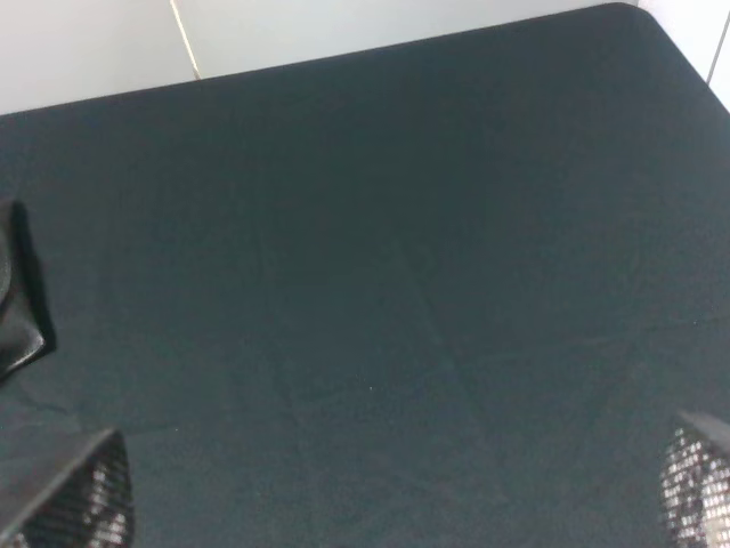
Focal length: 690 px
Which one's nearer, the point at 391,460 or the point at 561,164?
point at 391,460
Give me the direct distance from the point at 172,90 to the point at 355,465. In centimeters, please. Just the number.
40.6
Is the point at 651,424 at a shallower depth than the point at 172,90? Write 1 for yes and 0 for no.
1
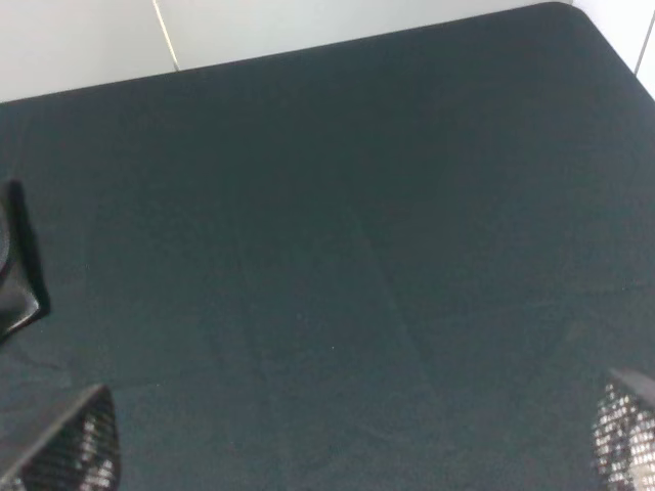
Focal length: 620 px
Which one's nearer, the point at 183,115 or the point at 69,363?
point at 69,363
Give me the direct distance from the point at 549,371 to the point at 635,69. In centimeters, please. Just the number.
38.1
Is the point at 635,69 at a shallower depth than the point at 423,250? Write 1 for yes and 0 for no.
0
